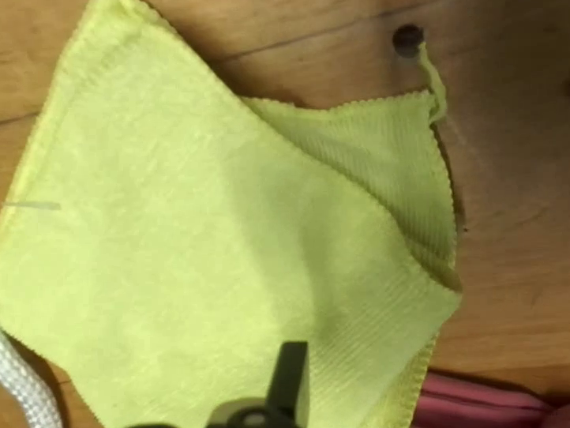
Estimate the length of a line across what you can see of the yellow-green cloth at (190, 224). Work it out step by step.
Physical size ≈ 16.1 cm
Edge pixels: (6, 197), (454, 265)
Apparent size = √((454 - 6)² + (265 - 197)²) = 453 px
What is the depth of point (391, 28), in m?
0.165
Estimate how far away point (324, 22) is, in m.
0.167
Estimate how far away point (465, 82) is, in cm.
17.1
